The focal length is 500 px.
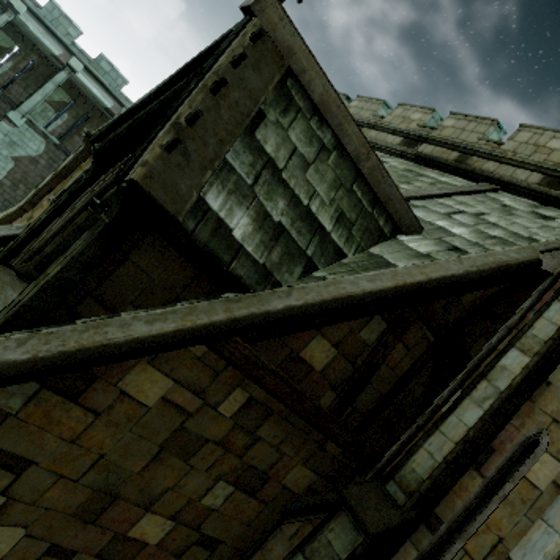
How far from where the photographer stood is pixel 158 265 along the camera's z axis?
6.76 metres

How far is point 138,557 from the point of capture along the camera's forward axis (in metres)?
7.51

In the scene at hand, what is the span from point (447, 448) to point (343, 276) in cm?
296

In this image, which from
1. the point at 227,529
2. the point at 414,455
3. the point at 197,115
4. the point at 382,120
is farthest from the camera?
the point at 382,120

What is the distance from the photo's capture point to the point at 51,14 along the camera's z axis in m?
31.9

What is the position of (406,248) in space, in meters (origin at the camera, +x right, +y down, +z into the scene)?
(2.35, -0.59, 9.06)

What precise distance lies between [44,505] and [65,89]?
29.4 m

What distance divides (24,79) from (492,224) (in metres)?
28.7

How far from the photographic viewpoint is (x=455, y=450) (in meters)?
7.14

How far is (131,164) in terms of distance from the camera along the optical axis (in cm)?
595

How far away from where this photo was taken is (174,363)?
651cm

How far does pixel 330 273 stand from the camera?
26.2ft

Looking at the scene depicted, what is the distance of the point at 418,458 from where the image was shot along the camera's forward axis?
746cm

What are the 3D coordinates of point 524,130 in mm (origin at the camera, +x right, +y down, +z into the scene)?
(7072, -4335, 13761)

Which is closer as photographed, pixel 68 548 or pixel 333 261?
pixel 68 548

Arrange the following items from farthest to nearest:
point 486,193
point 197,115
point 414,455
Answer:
1. point 486,193
2. point 414,455
3. point 197,115

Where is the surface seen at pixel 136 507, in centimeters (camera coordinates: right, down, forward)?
(-189, 305, 714)

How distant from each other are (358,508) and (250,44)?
6615 mm

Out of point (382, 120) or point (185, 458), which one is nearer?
point (185, 458)

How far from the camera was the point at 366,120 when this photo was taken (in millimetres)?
19277

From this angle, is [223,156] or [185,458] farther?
[185,458]

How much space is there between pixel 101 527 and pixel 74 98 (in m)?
29.4

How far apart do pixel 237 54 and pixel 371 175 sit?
10.4ft
